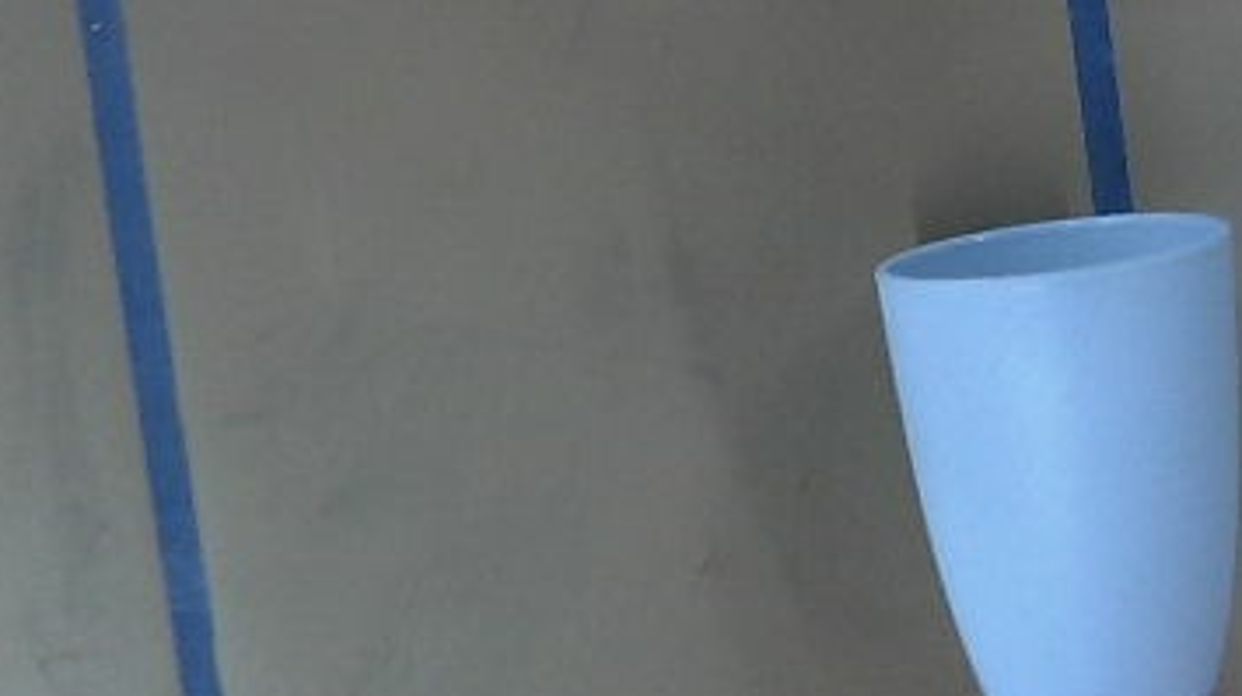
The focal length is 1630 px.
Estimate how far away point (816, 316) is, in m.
0.397
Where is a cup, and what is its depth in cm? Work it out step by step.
Location: (1065, 354)
Edge pixels: (917, 482), (1236, 471)
Span in pixels = √((1236 − 917)² + (482 − 471)²) = 319 px
Real span ≈ 6.7 cm
Distance = focal length × real span / span in pixels = 1630 × 6.7 / 319 = 34.2 cm
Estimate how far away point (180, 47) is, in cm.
38.1
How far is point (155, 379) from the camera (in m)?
0.385
